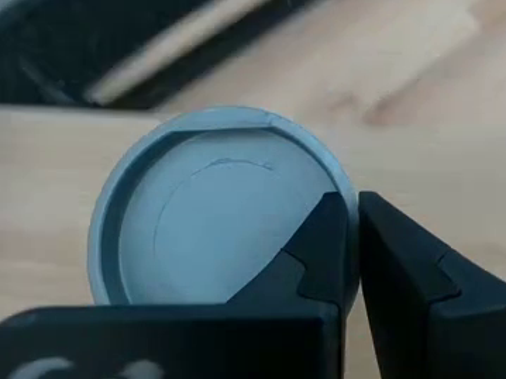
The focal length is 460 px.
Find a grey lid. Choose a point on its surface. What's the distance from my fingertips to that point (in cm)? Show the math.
Where the fingertips would meet: at (351, 214), depth ~ 11.0 cm
Grey lid: at (217, 185), depth ~ 11.5 cm
Forward = object depth - fingertip depth = 11.5 - 11.0 = 0.5 cm
Right of the fingertips ~ -3.3 cm
Down from the fingertips ~ -0.6 cm
Straight-line distance = sqrt(forward**2 + right**2 + down**2) = sqrt(0.5**2 + (-3.3)**2 + (-0.6)**2) = 3.4 cm
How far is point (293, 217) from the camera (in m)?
0.111
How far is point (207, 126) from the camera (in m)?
0.113
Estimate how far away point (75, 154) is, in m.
0.198
